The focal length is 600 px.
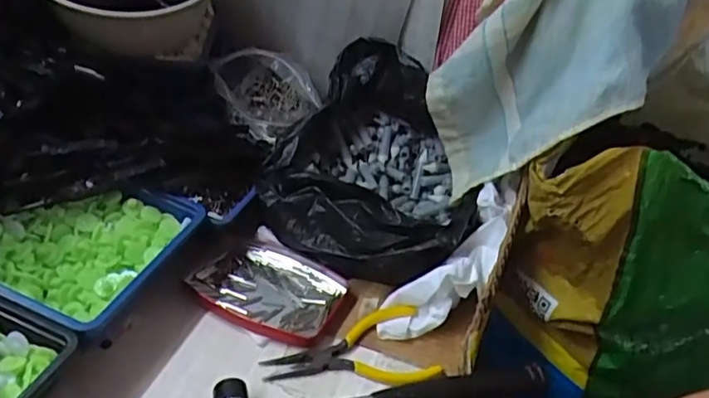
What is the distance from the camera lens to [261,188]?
51.5cm

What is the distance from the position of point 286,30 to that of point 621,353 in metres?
0.463

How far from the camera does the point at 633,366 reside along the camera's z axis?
1.650 ft

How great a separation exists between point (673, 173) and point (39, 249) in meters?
0.432

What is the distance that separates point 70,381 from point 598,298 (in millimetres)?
389

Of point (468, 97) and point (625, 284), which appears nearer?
point (625, 284)

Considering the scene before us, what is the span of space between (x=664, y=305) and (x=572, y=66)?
19.0 centimetres

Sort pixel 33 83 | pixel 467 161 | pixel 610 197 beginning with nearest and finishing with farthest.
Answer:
pixel 610 197 < pixel 33 83 < pixel 467 161

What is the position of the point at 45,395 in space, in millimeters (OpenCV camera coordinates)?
(-200, 127, 384)

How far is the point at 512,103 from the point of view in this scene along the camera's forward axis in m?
0.503

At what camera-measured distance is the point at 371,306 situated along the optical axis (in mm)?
480

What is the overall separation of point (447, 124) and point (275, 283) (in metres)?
0.203

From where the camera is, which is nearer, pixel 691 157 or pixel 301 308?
pixel 301 308

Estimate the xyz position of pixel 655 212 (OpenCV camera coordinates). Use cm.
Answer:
(19.7, 0.9, 38.9)

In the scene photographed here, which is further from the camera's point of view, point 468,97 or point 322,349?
point 468,97

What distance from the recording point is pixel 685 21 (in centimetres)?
42.1

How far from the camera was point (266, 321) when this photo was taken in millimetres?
465

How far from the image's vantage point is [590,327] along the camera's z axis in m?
0.485

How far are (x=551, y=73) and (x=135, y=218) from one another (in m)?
0.342

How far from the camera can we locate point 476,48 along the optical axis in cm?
47.4

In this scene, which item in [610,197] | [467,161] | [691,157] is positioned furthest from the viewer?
[691,157]

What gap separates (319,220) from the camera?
482 millimetres

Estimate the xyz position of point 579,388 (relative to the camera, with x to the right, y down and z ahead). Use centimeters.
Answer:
(20.6, 17.4, 54.6)
